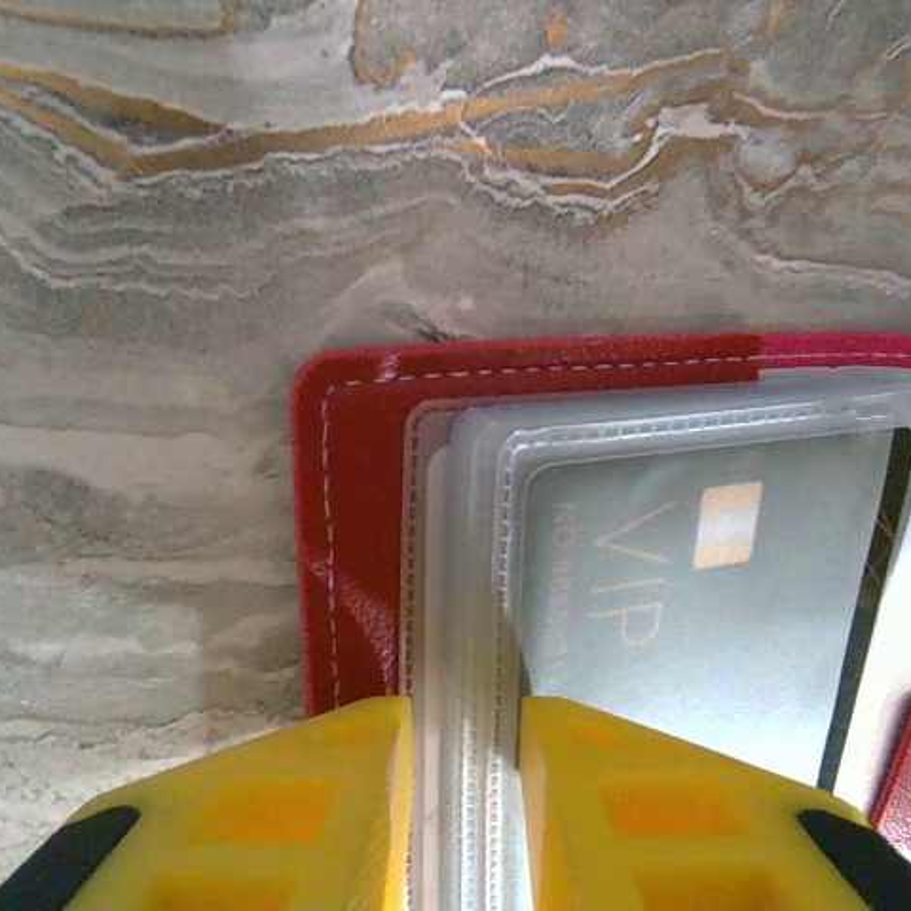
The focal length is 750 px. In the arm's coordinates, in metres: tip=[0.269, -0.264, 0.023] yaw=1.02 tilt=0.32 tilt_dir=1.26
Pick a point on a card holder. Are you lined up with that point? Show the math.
Card holder: at (355, 532)
Spot straight below the gripper: (461, 728)
Error right in the picture: about -0.011 m
Error up in the picture: about 0.027 m
Picture right, in the arm's axes = (cos(yaw), sin(yaw)) = (cos(1.02), sin(1.02)) = (0.523, 0.852)
Picture up, in the arm's axes = (-sin(yaw), cos(yaw)) = (-0.852, 0.523)
Move = error right * picture right + error up * picture up = -0.011 * (0.523, 0.852) + 0.027 * (-0.852, 0.523) = (-0.029, 0.005) m
New position = tip + move = (0.269, -0.264) + (-0.029, 0.005) = (0.240, -0.259) m
Length of the move = sqrt((-0.029)^2 + 0.005^2) = 0.029 m
Lined up (within 0.02 m)? 0.029 >= 0.02, so no
